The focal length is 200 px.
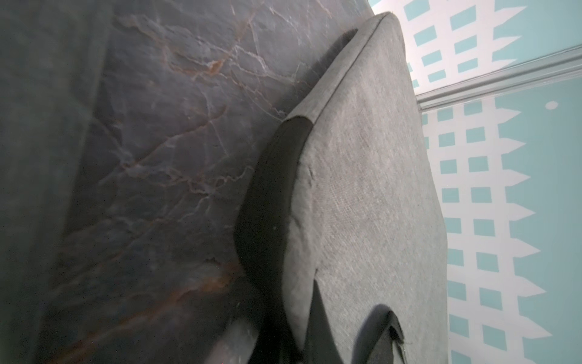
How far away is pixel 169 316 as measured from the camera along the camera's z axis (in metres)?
0.072

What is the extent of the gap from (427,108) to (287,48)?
51.1cm

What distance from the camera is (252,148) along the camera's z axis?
0.104 meters

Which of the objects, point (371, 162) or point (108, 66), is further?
point (371, 162)

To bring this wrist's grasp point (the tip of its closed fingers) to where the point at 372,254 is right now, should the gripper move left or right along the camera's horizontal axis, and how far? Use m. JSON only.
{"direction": "right", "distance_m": 0.052}

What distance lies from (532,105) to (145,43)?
0.613m

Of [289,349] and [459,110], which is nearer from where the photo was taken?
[289,349]

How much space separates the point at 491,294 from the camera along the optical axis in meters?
0.379

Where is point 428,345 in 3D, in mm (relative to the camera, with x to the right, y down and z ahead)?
(152, 176, 227)

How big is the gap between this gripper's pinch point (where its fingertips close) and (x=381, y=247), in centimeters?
8.1

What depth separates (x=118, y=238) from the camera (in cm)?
6.3

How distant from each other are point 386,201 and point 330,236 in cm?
7.9

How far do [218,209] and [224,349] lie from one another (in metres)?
0.055

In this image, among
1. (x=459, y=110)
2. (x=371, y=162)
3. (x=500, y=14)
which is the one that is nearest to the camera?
(x=371, y=162)

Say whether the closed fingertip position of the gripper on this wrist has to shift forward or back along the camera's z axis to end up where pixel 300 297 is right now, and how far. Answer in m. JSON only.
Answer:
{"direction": "back", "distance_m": 0.024}

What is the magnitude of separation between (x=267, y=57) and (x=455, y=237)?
511 mm

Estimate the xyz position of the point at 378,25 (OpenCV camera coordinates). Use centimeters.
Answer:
(7.4, -12.2, 17.4)

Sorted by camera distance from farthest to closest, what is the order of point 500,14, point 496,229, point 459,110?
point 459,110 > point 496,229 > point 500,14

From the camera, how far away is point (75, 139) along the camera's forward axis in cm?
5.8

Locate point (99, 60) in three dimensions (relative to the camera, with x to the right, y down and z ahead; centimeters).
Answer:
(-6.0, -3.4, 6.3)

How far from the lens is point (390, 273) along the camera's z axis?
15.4 centimetres

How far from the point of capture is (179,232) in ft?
0.251

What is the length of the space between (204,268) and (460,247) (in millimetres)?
522

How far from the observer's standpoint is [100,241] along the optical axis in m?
0.060

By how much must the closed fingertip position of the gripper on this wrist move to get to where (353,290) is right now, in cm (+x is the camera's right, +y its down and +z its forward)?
(3.4, 0.8, 1.8)

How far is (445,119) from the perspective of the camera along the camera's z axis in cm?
48.2

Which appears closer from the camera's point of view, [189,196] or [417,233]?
[189,196]
